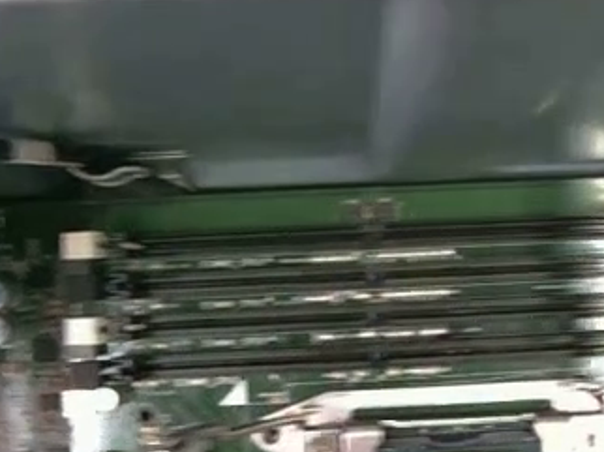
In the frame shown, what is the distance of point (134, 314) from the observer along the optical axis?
19.0cm

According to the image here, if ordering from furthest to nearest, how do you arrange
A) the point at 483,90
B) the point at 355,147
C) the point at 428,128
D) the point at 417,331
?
the point at 417,331
the point at 355,147
the point at 428,128
the point at 483,90

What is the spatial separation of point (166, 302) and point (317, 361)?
0.041m

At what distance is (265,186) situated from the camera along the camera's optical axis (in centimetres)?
19.6

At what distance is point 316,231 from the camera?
0.194 meters

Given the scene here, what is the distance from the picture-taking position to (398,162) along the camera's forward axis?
0.591 feet

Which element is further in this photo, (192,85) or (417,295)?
(417,295)

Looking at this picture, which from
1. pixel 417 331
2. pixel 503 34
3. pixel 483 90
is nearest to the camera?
pixel 503 34

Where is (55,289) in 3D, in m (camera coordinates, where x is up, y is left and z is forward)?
(-0.017, 0.063, 0.197)

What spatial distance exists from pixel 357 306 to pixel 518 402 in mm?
49

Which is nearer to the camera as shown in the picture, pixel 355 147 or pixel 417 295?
pixel 355 147

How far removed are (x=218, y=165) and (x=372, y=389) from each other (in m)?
0.068

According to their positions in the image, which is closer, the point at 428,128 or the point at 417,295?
the point at 428,128

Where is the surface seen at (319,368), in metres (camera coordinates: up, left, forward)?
(-0.037, -0.005, 0.191)

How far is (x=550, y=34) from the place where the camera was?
0.093 m

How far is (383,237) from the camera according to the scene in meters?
0.193

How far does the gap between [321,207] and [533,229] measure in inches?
2.19

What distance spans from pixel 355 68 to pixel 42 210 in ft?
0.385

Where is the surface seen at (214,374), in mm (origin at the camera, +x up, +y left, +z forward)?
(-38, 22, 193)

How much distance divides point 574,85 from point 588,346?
95mm

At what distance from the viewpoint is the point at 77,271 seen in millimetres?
181

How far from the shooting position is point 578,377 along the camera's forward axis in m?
0.186

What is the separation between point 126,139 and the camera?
0.157 m
